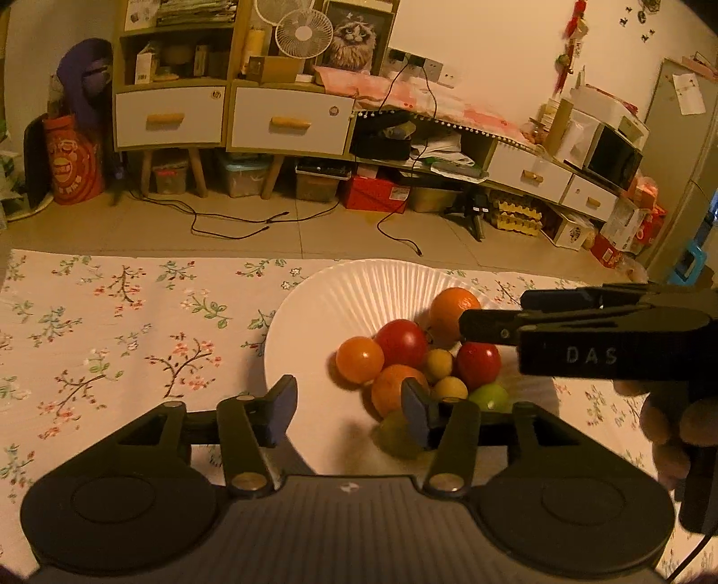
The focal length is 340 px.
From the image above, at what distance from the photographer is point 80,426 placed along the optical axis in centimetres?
15.5

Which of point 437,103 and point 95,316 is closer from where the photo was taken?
point 95,316

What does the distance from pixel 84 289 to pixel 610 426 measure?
50.7cm

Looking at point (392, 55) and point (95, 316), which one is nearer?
point (95, 316)

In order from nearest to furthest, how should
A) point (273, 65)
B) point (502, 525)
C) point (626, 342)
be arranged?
point (502, 525)
point (626, 342)
point (273, 65)

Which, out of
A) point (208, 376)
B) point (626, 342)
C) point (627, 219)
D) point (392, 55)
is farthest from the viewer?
point (627, 219)

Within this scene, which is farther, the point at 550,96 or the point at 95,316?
the point at 550,96

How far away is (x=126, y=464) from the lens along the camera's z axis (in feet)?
0.185

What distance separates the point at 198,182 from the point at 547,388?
1117mm

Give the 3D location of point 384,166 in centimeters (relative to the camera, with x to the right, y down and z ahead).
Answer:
(12.8, -49.6, 110.3)

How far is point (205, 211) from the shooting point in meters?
0.963

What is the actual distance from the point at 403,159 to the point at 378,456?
3.429 feet

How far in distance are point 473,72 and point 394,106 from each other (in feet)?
1.746

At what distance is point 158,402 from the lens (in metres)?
0.186

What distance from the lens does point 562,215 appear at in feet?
4.262

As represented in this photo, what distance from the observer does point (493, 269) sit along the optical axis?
1.056m

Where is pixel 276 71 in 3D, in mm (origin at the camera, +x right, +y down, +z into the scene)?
(-208, -682, 775)

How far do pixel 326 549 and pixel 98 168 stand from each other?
1340mm

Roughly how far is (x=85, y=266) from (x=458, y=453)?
33.7 centimetres

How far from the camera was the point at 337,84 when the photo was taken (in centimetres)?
85.1

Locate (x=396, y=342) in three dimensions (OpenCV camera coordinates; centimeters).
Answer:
(3.2, 2.3, 22.3)

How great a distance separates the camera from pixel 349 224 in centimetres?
106.2

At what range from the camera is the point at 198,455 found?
170mm
